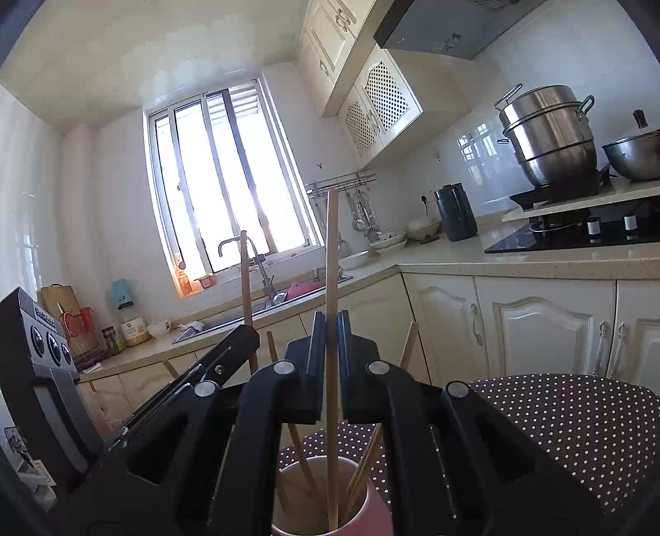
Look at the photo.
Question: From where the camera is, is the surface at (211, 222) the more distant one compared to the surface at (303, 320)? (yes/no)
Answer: yes

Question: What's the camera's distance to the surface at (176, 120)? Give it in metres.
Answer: 1.35 metres

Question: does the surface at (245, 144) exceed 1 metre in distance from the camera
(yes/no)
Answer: yes

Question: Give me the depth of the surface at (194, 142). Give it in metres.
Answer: 1.39 metres

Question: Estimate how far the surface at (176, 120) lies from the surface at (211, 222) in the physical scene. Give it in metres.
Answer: 0.83 metres

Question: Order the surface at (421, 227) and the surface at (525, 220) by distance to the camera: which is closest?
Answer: the surface at (525, 220)

